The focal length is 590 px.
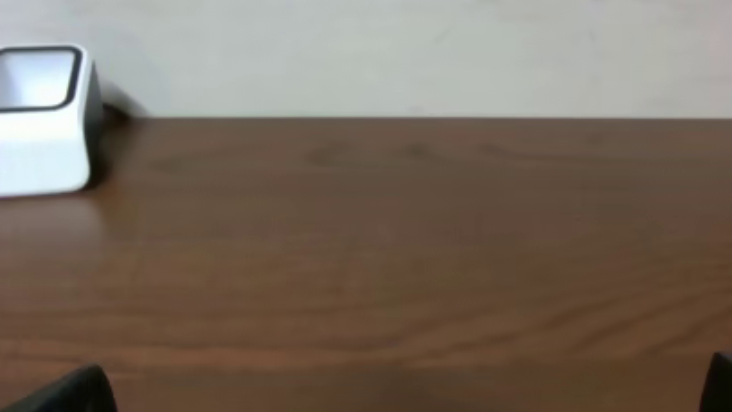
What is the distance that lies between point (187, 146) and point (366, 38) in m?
0.198

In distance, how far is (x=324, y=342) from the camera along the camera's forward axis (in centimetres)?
33.6

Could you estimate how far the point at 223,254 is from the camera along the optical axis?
1.337 feet

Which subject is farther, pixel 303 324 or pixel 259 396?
pixel 303 324

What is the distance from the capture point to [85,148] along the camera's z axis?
1.492 ft

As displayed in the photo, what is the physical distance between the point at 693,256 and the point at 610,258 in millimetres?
64

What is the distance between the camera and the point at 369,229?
0.436 metres

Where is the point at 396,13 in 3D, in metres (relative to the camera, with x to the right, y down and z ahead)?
(0.030, -0.185, 0.559)

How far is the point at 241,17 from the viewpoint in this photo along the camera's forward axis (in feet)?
1.826

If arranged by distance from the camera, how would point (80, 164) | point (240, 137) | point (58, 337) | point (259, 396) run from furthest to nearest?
point (240, 137) → point (80, 164) → point (58, 337) → point (259, 396)

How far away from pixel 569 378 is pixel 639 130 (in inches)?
14.90

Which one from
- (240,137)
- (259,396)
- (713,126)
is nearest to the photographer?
(259,396)

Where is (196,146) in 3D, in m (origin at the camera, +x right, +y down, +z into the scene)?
(-0.154, -0.055, 0.545)

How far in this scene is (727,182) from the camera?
0.508m

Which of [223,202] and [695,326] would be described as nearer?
[695,326]

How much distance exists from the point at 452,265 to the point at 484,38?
0.278m

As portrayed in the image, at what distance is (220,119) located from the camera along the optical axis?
1.959 ft

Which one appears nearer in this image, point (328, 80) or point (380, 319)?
point (380, 319)

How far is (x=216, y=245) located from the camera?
1.364 feet

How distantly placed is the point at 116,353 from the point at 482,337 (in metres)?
0.207

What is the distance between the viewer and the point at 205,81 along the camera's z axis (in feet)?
1.929

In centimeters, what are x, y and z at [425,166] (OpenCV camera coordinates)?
(5.4, -3.6, 52.2)

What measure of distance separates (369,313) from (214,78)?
1.101 feet
